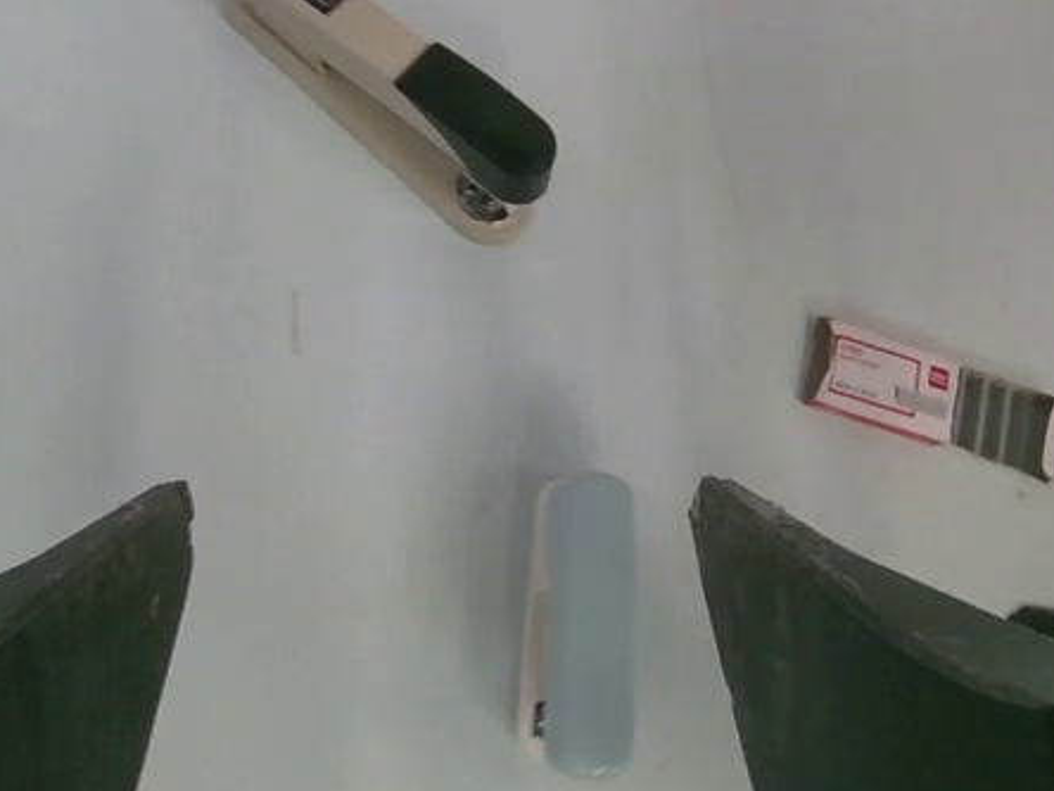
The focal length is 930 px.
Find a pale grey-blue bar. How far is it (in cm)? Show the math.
Position in the image: (587, 618)
Endpoints: (575, 476), (575, 775)
Size in the image = 775 - 476 = 299 px
Real size: about 11.1 cm
Depth = focal length * real size / size in the image = 930 * 11.1 / 299 = 34.5 cm
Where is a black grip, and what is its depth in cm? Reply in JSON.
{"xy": [480, 122], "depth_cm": 33.8}
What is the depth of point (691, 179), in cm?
40.8
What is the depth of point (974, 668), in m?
0.078
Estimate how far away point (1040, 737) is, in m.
0.067
